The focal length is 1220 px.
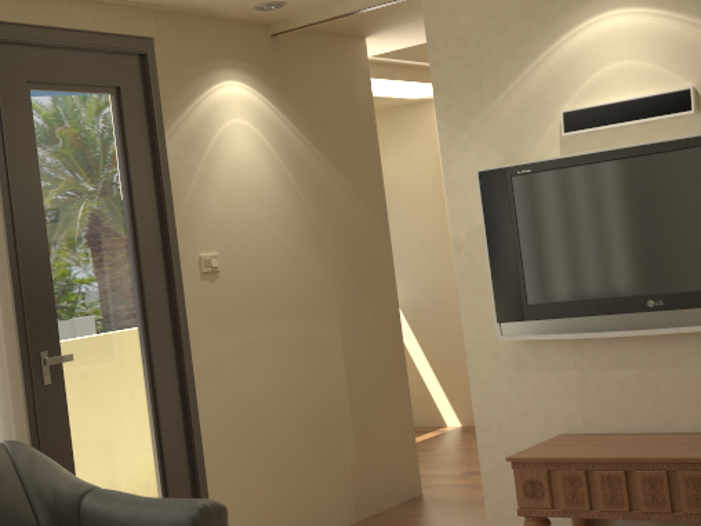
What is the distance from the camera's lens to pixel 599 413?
5.38m

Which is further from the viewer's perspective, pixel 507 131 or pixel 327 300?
pixel 327 300

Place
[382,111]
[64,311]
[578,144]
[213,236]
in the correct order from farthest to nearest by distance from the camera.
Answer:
[382,111] > [213,236] > [578,144] > [64,311]

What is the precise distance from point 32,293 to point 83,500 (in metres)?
0.98

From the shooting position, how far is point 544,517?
498 cm

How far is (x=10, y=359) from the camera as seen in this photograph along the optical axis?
4578mm

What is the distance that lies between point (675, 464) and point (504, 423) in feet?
3.55

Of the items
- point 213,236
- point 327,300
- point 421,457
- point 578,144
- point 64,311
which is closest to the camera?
point 64,311

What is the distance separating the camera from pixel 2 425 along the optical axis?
4.52 metres

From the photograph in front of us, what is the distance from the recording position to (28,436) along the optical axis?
4.62 m

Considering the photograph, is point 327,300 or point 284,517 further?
point 327,300

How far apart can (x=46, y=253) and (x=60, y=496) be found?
110cm

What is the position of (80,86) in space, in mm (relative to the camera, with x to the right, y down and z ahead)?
(-1146, -753, 5116)

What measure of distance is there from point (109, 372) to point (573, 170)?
213cm

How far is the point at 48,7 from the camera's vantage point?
493 centimetres

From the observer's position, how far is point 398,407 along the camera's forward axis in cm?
688

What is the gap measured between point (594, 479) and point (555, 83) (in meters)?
1.69

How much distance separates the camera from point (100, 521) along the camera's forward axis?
4.07 metres

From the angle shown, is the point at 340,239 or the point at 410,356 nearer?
the point at 340,239

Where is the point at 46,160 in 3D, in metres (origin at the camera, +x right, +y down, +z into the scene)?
(-1.25, -0.42, 4.93)

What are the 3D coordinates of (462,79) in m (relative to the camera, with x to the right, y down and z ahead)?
(0.50, -0.83, 5.62)

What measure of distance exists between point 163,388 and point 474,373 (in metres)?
1.43

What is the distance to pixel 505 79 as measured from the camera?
18.1ft
